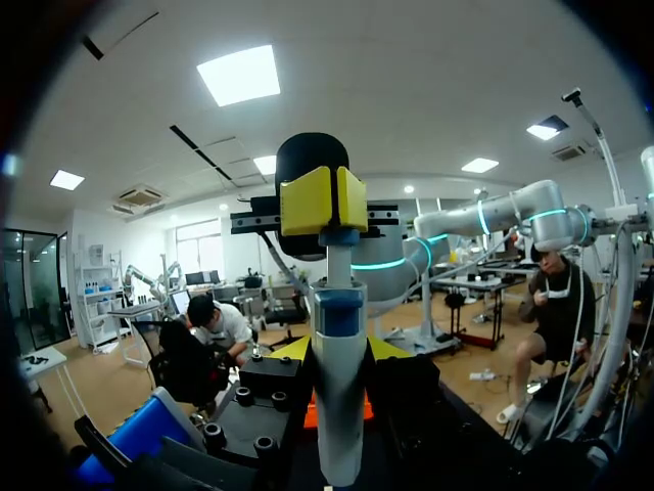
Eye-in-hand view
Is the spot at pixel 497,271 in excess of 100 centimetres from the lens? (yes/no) Yes
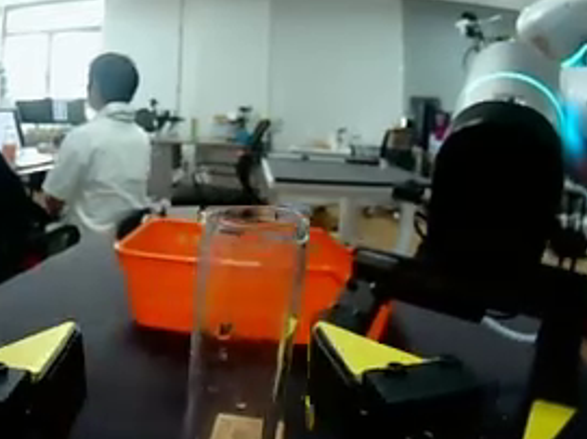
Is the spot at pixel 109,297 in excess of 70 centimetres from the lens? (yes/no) No
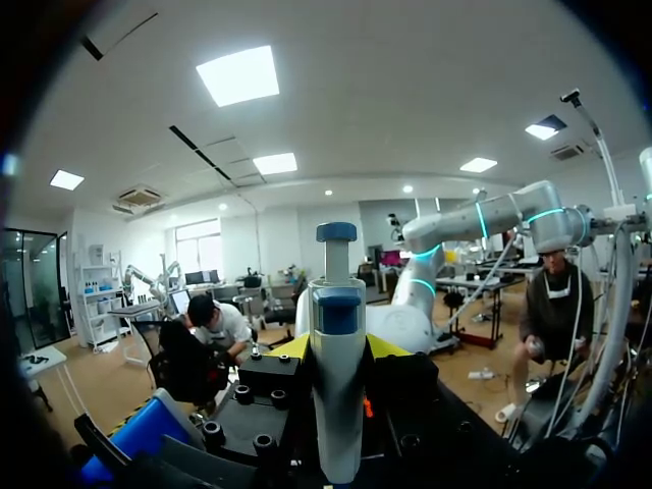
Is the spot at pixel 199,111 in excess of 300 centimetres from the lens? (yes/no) No
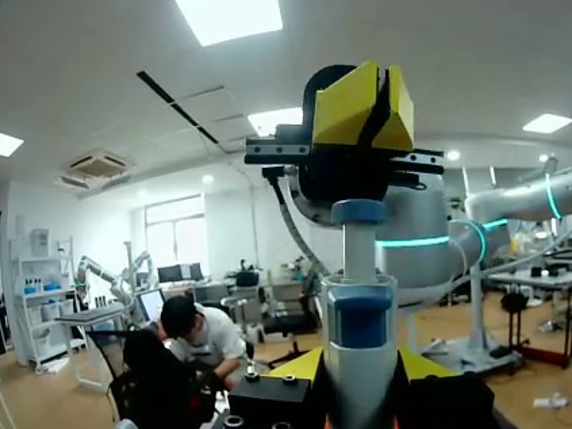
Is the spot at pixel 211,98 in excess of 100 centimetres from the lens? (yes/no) Yes
